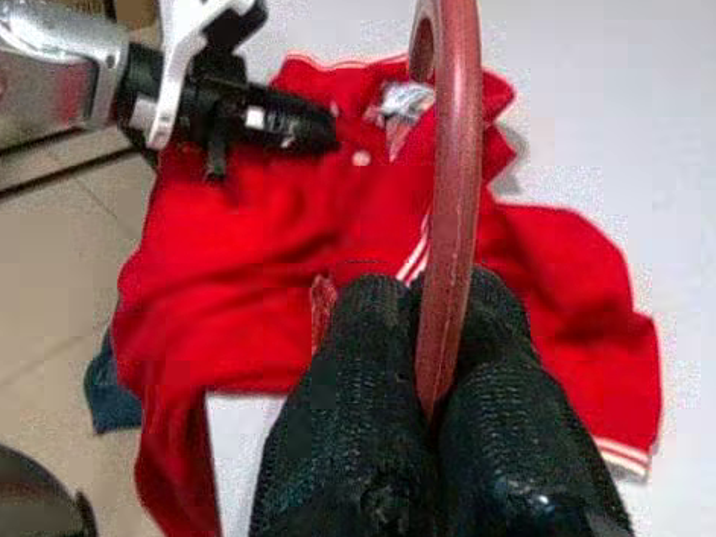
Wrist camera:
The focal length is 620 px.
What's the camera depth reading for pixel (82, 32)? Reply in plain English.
Approximately 12.7 inches.

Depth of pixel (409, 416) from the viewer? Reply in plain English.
Approximately 2.5 inches.

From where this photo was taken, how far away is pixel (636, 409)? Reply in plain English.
11.8 inches.

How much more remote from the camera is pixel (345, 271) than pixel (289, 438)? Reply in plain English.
Something like 10.5 inches.

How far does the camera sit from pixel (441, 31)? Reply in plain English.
Close to 2.6 inches.

